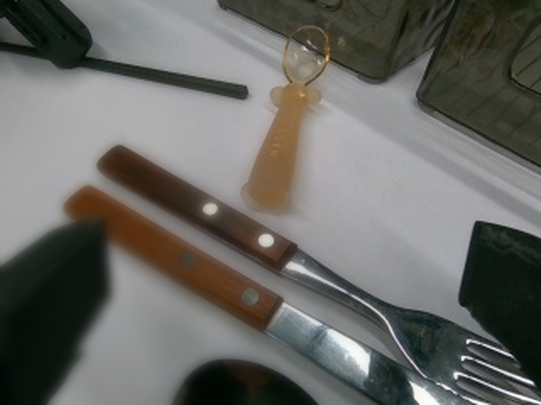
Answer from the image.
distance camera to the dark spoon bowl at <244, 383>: 10.3 cm
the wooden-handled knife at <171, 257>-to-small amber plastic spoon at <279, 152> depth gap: 3.1 cm
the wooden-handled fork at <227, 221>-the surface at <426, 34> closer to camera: the wooden-handled fork at <227, 221>
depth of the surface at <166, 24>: 25.9 cm
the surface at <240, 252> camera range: 14.2 cm
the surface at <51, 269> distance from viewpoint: 6.0 cm
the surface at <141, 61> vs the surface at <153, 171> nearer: the surface at <153, 171>
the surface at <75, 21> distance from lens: 21.8 cm
